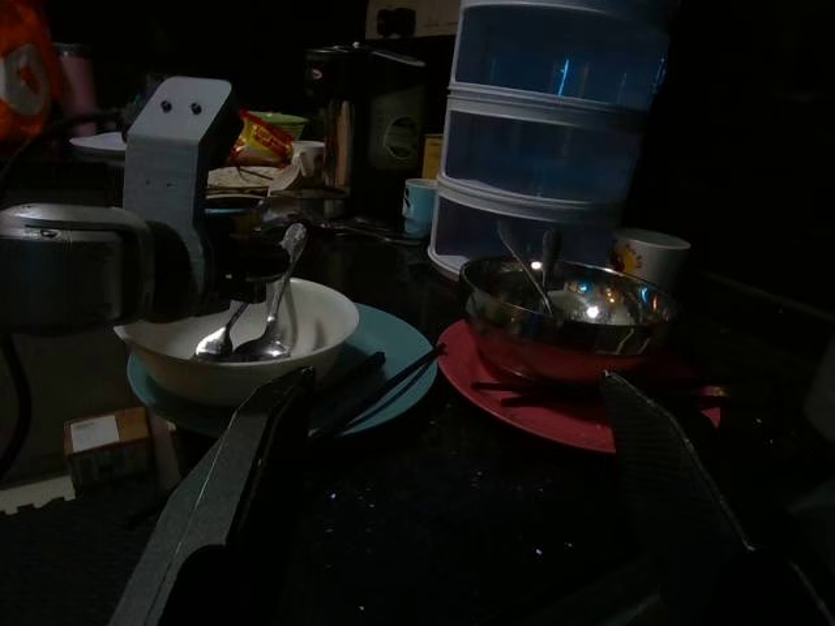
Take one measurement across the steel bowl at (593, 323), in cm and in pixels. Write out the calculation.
Real size ~ 14.0 cm
Opposite edges: (464, 311), (667, 331)
Apparent size = sqrt((667 - 464)**2 + (331 - 311)**2) = 204 px
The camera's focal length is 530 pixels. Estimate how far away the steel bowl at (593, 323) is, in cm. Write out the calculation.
Depth = focal length * real size / apparent size = 530 * 14.0 / 204 = 36.4 cm
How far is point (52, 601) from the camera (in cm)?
21.0
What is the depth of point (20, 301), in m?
0.20
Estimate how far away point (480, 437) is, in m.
0.34
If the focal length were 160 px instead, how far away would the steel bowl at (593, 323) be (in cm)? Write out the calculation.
Depth = focal length * real size / apparent size = 160 * 14.0 / 204 = 11.0 cm
